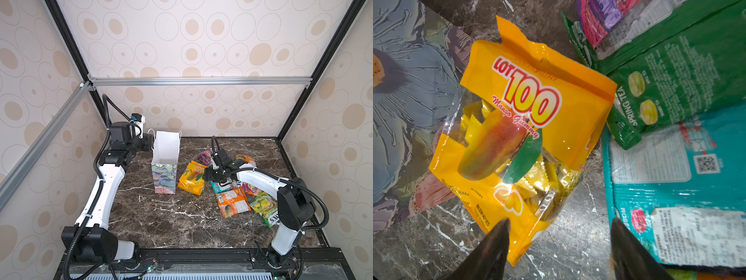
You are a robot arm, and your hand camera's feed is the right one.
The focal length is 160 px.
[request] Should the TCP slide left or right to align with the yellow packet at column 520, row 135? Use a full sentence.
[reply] To line up with the yellow packet at column 520, row 135, the gripper must shift left.
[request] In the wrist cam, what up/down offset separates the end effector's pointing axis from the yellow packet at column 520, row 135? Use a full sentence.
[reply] From the hand camera's perspective, the yellow packet at column 520, row 135 is offset from the gripper centerline by 3.0 centimetres up.
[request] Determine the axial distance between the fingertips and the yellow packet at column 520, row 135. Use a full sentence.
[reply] The gripper's remaining advance to be level with the yellow packet at column 520, row 135 is 5.8 centimetres.
